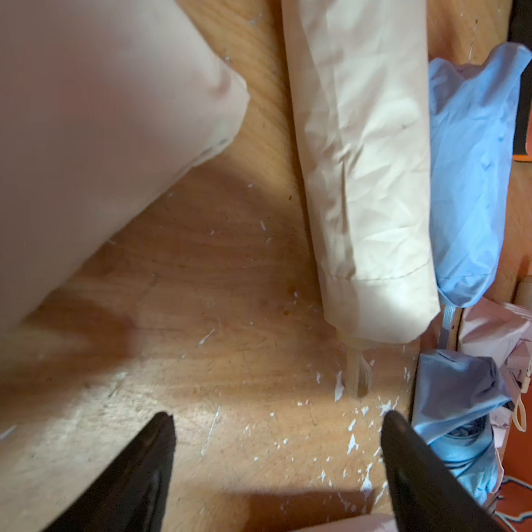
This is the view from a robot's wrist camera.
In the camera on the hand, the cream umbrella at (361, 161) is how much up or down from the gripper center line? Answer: up: 6.8 cm
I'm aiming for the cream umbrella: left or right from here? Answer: right
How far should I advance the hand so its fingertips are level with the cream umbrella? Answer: 5.2 cm
